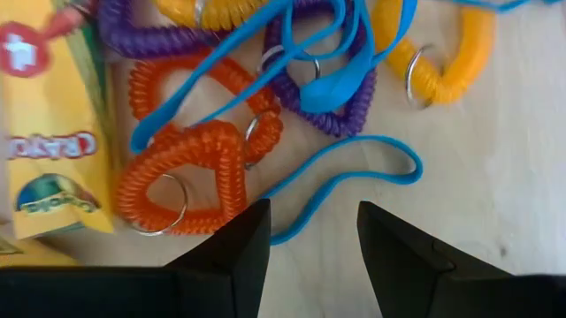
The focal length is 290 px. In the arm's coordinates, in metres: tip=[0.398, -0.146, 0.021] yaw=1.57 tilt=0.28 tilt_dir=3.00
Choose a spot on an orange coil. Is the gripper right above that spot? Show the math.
Orange coil: pixel (209, 146)
Going straight down, the gripper lands at: (305, 202)
Offset right in the image ≈ -0.038 m
Offset up in the image ≈ 0.026 m
Image right, in the arm's axes = (cos(yaw), sin(yaw)) = (cos(1.57), sin(1.57)) = (0.001, 1.000)
Image up, in the arm's axes = (-sin(yaw), cos(yaw)) = (-1.000, 0.001)
Move = offset right × image right + offset up × image up = -0.038 × (0.001, 1.000) + 0.026 × (-1.000, 0.001) = (-0.026, -0.038) m
Target = tip + move = (0.398, -0.146) + (-0.026, -0.038) = (0.372, -0.184) m
Distance to move = √((-0.026)² + (-0.038)²) = 0.046 m
Lined up (within 0.02 m)? 0.046 ≥ 0.02, so no
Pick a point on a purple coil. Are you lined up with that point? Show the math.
Purple coil: pixel (339, 124)
Going straight down, the gripper lands at: (305, 202)
Offset right in the image ≈ 0.014 m
Offset up in the image ≈ 0.034 m
Image right, in the arm's axes = (cos(yaw), sin(yaw)) = (cos(1.57), sin(1.57)) = (0.001, 1.000)
Image up, in the arm's axes = (-sin(yaw), cos(yaw)) = (-1.000, 0.001)
Move = offset right × image right + offset up × image up = 0.014 × (0.001, 1.000) + 0.034 × (-1.000, 0.001) = (-0.034, 0.014) m
Target = tip + move = (0.398, -0.146) + (-0.034, 0.014) = (0.364, -0.132) m
Distance to move = √((-0.034)² + 0.014²) = 0.037 m
Lined up (within 0.02 m)? 0.037 ≥ 0.02, so no
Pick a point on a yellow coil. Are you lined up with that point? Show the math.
Yellow coil: pixel (231, 13)
Going straight down, the gripper lands at: (305, 202)
Offset right in the image ≈ -0.029 m
Offset up in the image ≈ 0.074 m
Image right, in the arm's axes = (cos(yaw), sin(yaw)) = (cos(1.57), sin(1.57)) = (0.001, 1.000)
Image up, in the arm's axes = (-sin(yaw), cos(yaw)) = (-1.000, 0.001)
Move = offset right × image right + offset up × image up = -0.029 × (0.001, 1.000) + 0.074 × (-1.000, 0.001) = (-0.074, -0.029) m
Target = tip + move = (0.398, -0.146) + (-0.074, -0.029) = (0.324, -0.175) m
Distance to move = √((-0.074)² + (-0.029)²) = 0.079 m
Lined up (within 0.02 m)? 0.079 ≥ 0.02, so no
